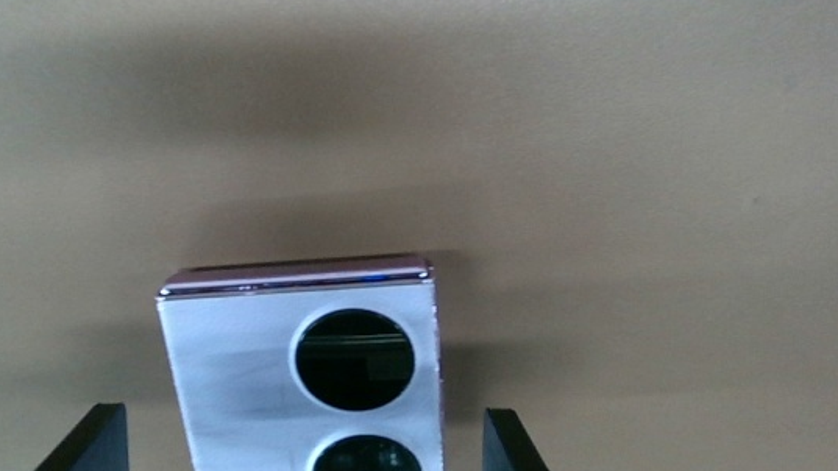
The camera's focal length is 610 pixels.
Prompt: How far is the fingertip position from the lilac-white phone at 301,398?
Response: About 7 millimeters

